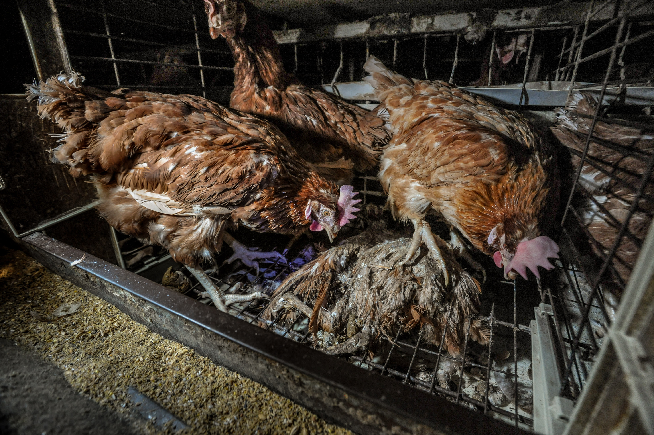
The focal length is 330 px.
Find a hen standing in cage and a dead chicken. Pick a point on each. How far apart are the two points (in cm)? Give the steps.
Hen standing in cage: pixel (189, 173), depth: about 35.6 cm
Dead chicken: pixel (380, 295), depth: about 35.1 cm
Offset in the image plane: about 24.4 cm
Depth offset = 35.6 - 35.1 = 0.5 cm
Total distance = sqrt(offset in the image plane^2 + depth offset^2) = sqrt(24.4^2 + 0.5^2) = 24.4 cm
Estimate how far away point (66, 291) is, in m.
0.34
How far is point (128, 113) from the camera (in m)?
0.36
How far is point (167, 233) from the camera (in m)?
0.40
